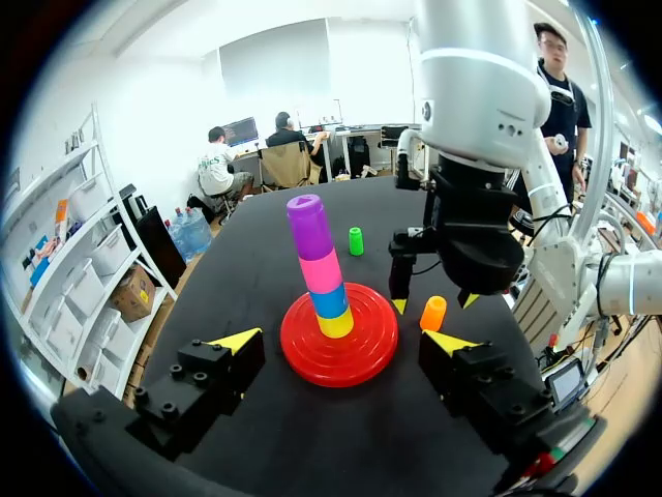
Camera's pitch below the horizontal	36 deg
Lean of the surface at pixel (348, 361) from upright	88 deg
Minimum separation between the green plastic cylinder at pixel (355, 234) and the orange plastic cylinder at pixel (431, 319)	195 mm
